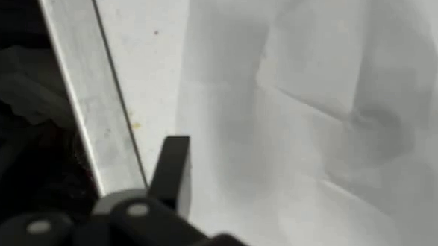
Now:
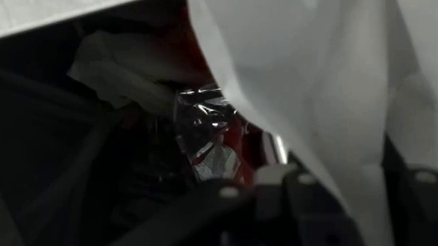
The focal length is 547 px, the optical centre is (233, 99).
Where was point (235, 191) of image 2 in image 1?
on the gripper
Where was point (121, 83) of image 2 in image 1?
[32, 97]
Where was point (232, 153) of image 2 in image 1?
hidden
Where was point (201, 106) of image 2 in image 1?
hidden
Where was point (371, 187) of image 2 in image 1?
moved
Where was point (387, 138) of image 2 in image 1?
moved
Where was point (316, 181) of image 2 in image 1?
on the gripper
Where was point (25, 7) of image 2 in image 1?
out of view
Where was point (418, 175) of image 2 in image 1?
on the gripper
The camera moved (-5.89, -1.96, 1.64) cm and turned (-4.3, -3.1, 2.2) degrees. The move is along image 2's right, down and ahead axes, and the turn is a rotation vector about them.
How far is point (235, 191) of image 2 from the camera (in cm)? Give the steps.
Match in image 1: it moves with the camera, so can't triangulate
Estimated depth ≈ 12.2 cm
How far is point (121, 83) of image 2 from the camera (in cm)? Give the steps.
Match in image 1: (32, 97)
Lens distortion: small
Without the rotation = (32, 97) rotated by (4.3, 3.1, -2.2) degrees = (64, 63)
Shift in x = 64 - 121 = -57 px
Pixels from centre = 64 - 233 = -169 px
Depth = (focal length × move right - pixels from centre × move ahead) / shift = (547 × (-5.89) - (-169) × 1.64) / (-57) = (-3221.83 - (-277.16)) / (-57) = -2944.67 / (-57) = 51.7 cm
